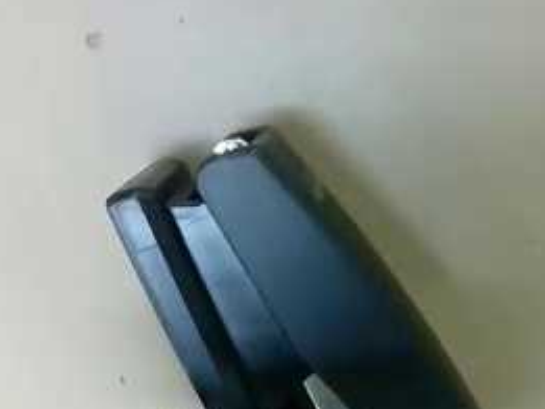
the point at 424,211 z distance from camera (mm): 166
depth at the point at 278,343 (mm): 152
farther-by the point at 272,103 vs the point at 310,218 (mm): 22
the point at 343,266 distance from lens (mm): 144
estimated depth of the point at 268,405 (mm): 154
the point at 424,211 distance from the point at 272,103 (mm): 42
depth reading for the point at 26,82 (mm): 172
